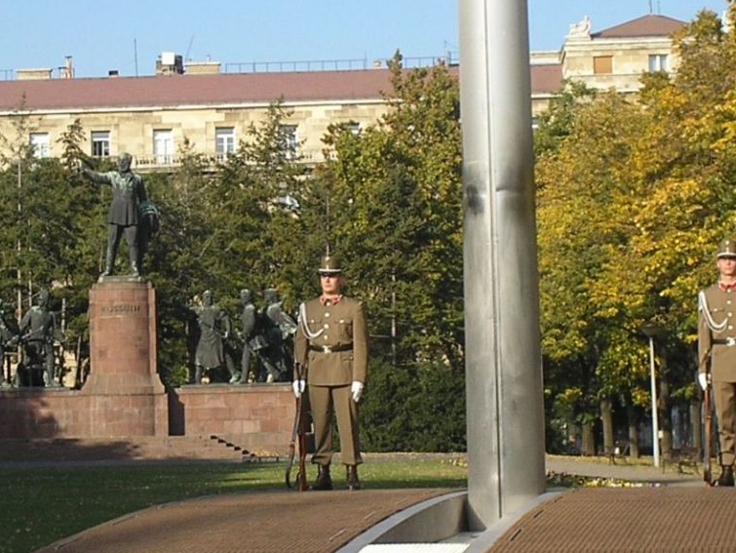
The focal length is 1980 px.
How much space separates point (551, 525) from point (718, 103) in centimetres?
3257

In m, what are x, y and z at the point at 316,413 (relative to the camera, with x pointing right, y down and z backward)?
(-0.42, 1.12, -16.23)

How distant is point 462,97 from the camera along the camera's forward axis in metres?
12.9

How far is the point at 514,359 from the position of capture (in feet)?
41.6

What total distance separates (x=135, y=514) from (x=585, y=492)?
2.82m

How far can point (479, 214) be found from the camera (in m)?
12.7

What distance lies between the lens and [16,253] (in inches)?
2941

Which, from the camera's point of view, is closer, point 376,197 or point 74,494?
point 74,494

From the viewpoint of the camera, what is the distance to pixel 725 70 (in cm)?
4476

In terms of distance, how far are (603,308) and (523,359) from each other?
39585mm

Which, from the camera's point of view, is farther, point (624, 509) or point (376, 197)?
point (376, 197)

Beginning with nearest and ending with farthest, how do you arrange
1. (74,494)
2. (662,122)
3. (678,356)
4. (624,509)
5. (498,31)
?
(624,509) → (498,31) → (74,494) → (662,122) → (678,356)

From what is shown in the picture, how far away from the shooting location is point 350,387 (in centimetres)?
1602

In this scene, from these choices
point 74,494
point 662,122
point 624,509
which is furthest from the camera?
point 662,122

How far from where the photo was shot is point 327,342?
16053mm

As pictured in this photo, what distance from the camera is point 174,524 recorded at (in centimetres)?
1175

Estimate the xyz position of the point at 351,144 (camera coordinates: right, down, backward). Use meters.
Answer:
(-0.59, -4.69, -70.71)

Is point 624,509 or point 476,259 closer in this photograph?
point 624,509

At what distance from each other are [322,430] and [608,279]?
3534 centimetres

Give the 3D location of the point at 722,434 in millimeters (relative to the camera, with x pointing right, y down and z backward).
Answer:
(2744, 1222, -15370)

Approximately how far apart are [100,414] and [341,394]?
112ft

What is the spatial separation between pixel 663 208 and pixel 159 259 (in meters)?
32.9

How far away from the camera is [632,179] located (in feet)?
170
